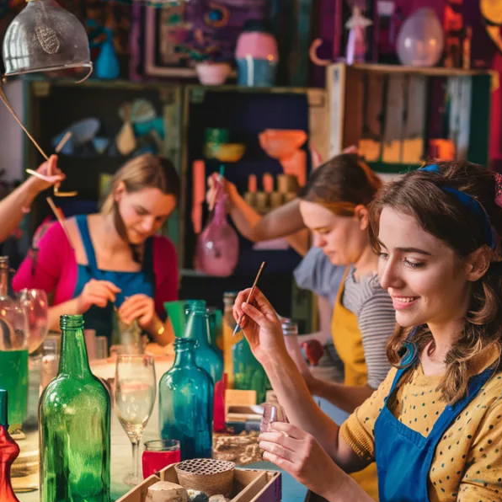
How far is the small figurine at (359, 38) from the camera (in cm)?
484.0
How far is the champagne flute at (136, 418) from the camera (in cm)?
173.9
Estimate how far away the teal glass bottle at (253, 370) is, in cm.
250.0
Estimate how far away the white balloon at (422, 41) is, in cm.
477.3
